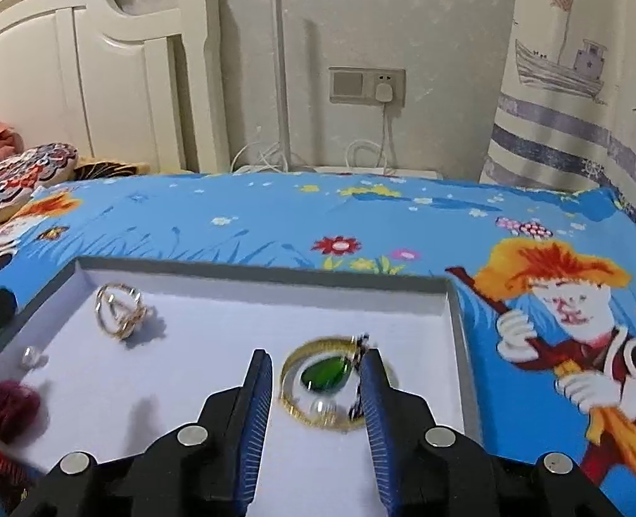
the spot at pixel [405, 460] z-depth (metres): 0.07
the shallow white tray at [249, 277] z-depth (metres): 0.26
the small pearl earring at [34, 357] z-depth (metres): 0.22
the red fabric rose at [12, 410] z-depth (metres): 0.16
